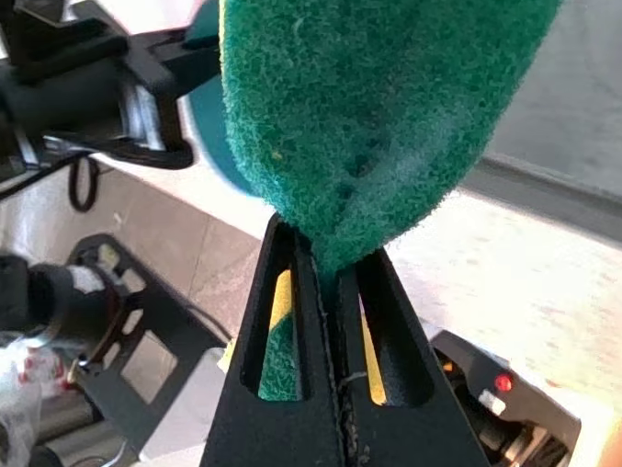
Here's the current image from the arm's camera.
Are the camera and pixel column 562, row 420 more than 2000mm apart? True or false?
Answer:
False
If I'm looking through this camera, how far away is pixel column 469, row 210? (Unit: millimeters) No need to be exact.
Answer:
436mm
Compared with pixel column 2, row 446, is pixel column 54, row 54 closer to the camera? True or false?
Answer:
True
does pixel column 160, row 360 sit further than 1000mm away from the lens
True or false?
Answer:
False
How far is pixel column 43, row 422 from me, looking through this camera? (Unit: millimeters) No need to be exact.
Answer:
1818mm
